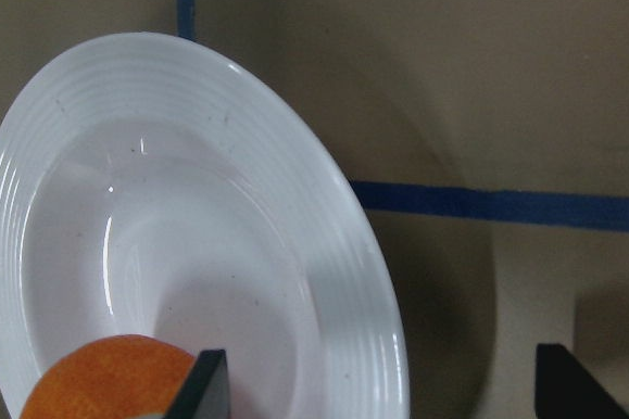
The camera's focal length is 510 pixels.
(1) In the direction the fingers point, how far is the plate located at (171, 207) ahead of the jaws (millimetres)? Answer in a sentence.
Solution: The forward distance from the fingertips along the gripper's pointing direction to the plate located at (171, 207) is 56 millimetres.
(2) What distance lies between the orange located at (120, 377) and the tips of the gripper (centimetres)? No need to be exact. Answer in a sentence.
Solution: Measured at the fingertips, my distance to the orange located at (120, 377) is 9 centimetres.
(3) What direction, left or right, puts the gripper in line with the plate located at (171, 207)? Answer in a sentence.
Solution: For alignment with the plate located at (171, 207), the direction of travel is left.
